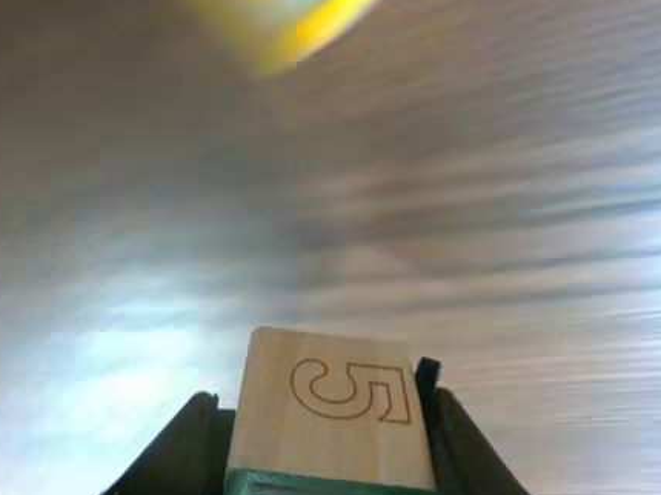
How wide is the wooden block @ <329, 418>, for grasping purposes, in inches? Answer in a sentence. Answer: The real-world width of the wooden block @ <329, 418> is close to 1.0 in.
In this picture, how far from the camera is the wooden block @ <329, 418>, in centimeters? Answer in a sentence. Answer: Looking through the camera, the wooden block @ <329, 418> is about 6.9 cm away.
